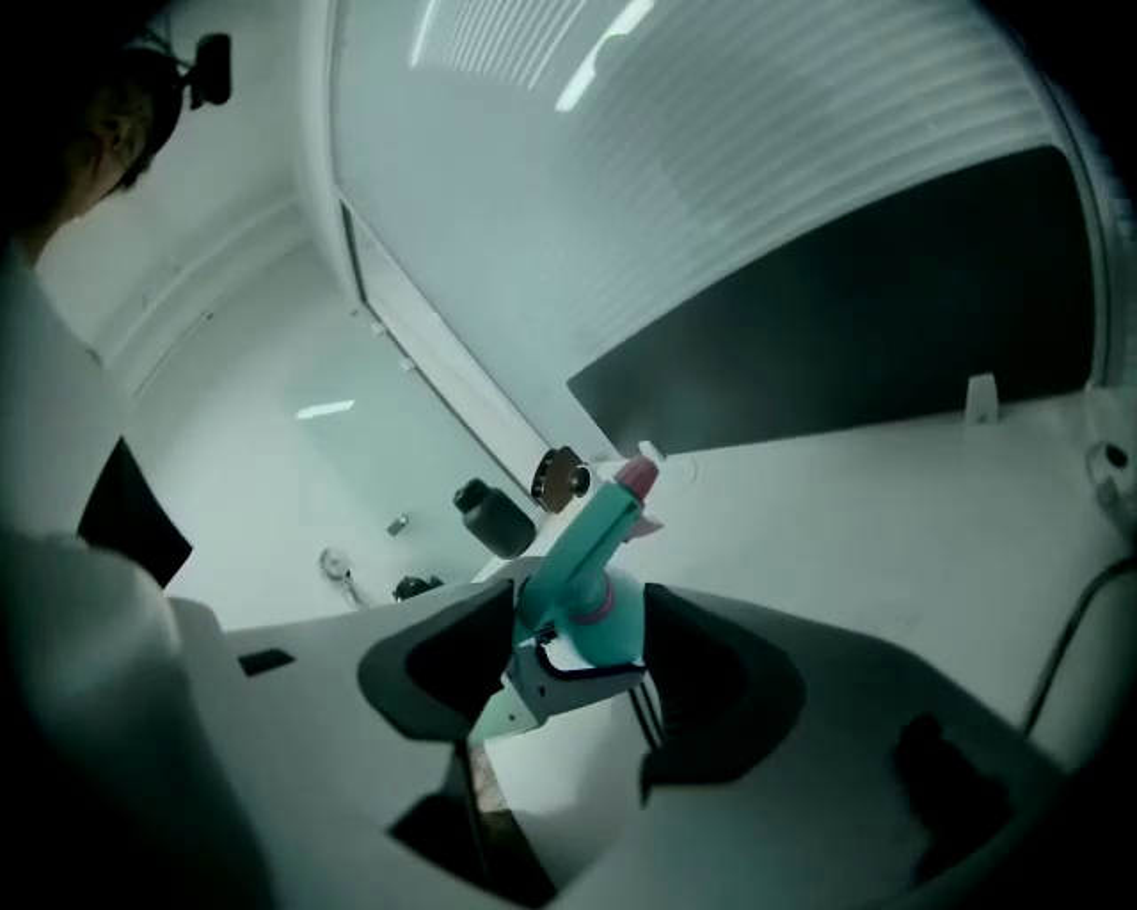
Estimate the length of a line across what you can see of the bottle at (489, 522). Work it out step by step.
Real size ≈ 12.4 cm
Endpoints: (476, 536), (511, 501)
Size in the image = √((511 − 476)² + (536 − 501)²) = 49 px
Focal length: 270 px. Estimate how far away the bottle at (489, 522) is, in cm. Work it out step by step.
Depth = focal length × real size ÷ size in the image = 270 × 12.4 ÷ 49 = 68.3 cm
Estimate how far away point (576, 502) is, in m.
0.687
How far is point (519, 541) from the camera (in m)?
0.653
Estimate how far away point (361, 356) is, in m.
1.361
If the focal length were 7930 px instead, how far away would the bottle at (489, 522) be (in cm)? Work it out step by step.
Depth = focal length × real size ÷ size in the image = 7930 × 12.4 ÷ 49 = 2006.8 cm
